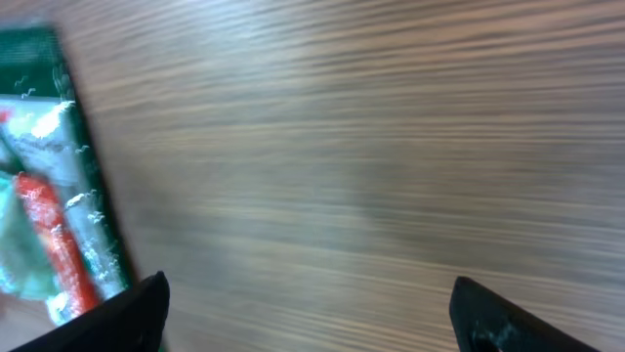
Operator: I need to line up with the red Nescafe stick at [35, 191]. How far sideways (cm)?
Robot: left: 18.2 centimeters
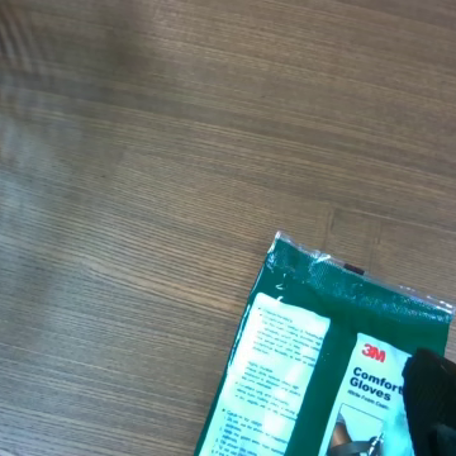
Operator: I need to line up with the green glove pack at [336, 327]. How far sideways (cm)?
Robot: right: 9.4 centimeters
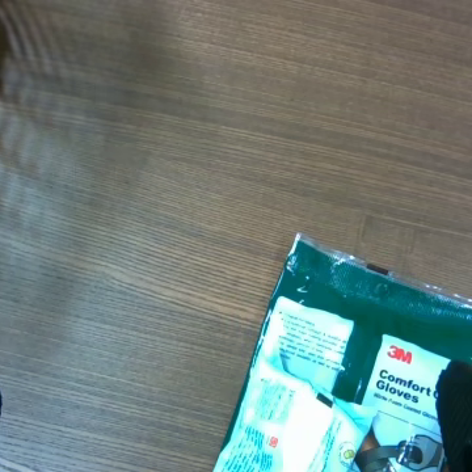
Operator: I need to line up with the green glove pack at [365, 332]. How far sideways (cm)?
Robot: right: 9.3 centimeters
